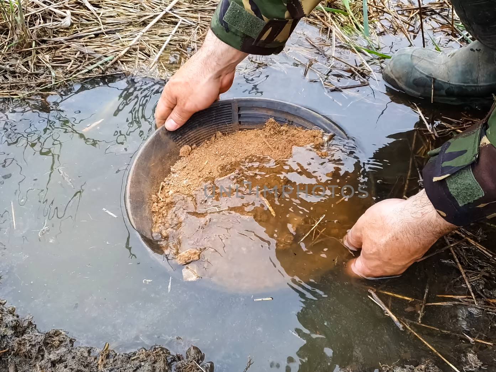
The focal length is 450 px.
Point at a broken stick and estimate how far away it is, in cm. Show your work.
Position in the image: (384, 308)
Edges: (368, 289), (403, 330)
Size in pixels = √((403 − 368)² + (330 − 289)²) = 54 px
Real size ≈ 6.6 cm
Depth = focal length × real size ÷ size in pixels = 450 × 6.6 ÷ 54 = 55.0 cm
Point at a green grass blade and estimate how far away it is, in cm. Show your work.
Position in the image: (372, 52)
Edges: (354, 45), (391, 57)
Size in pixels = √((391 − 354)² + (57 − 45)²) = 39 px
Real size ≈ 7.1 cm
Depth = focal length × real size ÷ size in pixels = 450 × 7.1 ÷ 39 = 81.9 cm
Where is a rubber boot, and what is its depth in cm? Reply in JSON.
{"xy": [451, 73], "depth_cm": 78.4}
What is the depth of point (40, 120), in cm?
72.1
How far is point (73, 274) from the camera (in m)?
0.556
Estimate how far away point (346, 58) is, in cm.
87.5
